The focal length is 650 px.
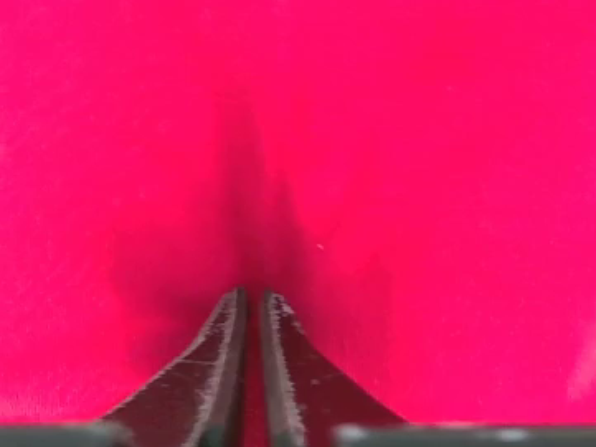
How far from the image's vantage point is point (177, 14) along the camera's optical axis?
0.423 ft

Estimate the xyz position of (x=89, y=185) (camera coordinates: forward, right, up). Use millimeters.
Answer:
(132, -43, 8)

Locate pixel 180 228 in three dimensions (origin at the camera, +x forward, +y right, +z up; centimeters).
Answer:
(13.3, -2.4, -0.1)

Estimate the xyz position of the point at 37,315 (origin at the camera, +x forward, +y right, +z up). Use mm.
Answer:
(131, -54, -19)

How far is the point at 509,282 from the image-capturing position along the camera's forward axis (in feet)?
0.448

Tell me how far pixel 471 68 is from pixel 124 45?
7.1cm

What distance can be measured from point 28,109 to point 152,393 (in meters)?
0.073

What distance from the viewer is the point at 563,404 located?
13.7 cm

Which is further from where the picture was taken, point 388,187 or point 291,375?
point 388,187

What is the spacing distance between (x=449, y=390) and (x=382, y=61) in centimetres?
6.8

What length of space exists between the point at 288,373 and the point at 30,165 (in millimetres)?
74

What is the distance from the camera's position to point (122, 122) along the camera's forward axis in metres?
0.131

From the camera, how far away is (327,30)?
130 millimetres

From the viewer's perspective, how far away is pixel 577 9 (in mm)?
135

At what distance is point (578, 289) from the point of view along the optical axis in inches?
5.43

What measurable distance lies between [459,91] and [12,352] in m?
0.106

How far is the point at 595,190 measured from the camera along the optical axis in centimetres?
13.8

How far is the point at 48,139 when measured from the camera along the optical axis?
132mm

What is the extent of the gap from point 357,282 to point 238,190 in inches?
1.21

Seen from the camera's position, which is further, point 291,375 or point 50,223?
point 50,223

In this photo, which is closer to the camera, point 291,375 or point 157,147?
point 291,375
